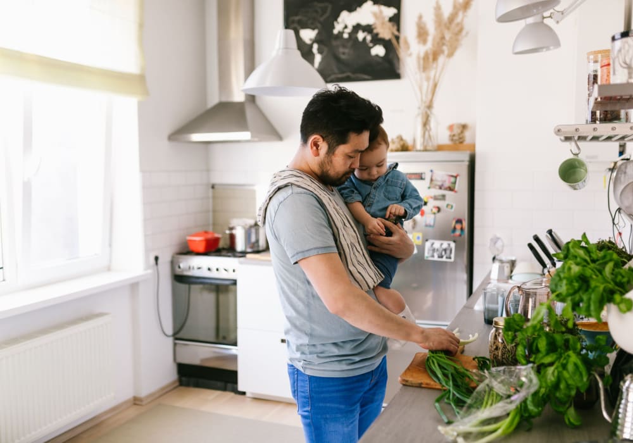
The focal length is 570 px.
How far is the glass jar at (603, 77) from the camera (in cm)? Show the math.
Edges: (604, 49), (605, 122)
Physical size ≈ 20.9 cm
Size in the image = sqrt((605 - 604)^2 + (122 - 49)^2) = 73 px
Distance from the camera = focal length * physical size / size in the image = 570 * 20.9 / 73 = 163.2 cm
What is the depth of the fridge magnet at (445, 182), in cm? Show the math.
Edges: (429, 179), (457, 183)
Physical size ≈ 17.9 cm
Size in the image = sqrt((457 - 429)^2 + (183 - 179)^2) = 28 px
Distance from the camera = focal length * physical size / size in the image = 570 * 17.9 / 28 = 364.4 cm
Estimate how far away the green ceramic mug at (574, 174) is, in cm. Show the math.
Edges: (574, 155), (574, 190)
Physical size ≈ 16.4 cm
Size in the image = 190 - 155 = 35 px
Distance from the camera = focal length * physical size / size in the image = 570 * 16.4 / 35 = 267.1 cm
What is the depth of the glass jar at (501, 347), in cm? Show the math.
Edges: (498, 316), (503, 366)
Physical size ≈ 13.9 cm
Size in the image = sqrt((503 - 498)^2 + (366 - 316)^2) = 50 px
Distance from the camera = focal length * physical size / size in the image = 570 * 13.9 / 50 = 158.5 cm
